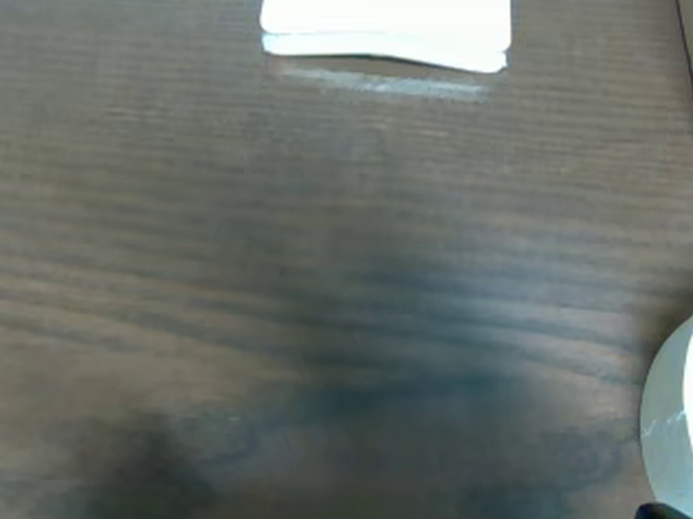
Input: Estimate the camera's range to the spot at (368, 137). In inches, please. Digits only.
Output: 8.8
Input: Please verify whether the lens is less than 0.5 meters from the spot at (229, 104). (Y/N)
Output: Y
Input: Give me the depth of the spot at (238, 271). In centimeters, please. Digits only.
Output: 20.0
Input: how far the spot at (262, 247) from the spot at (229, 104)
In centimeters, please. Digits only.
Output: 5.3
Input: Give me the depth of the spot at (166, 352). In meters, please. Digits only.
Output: 0.188
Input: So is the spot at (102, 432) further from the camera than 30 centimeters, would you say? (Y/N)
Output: N
